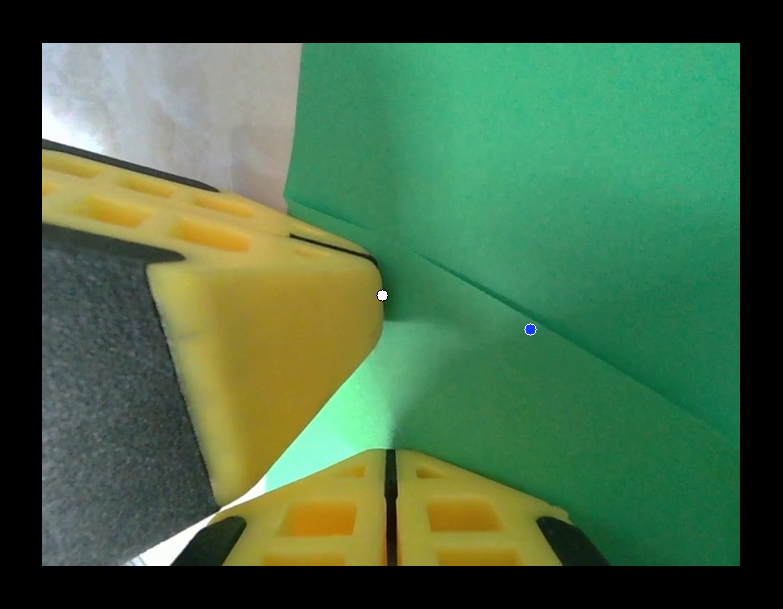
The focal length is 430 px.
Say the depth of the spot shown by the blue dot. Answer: about 6.6 centimetres
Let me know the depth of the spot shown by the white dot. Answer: about 8.1 centimetres
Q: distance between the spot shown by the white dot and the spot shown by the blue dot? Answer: about 2.8 centimetres
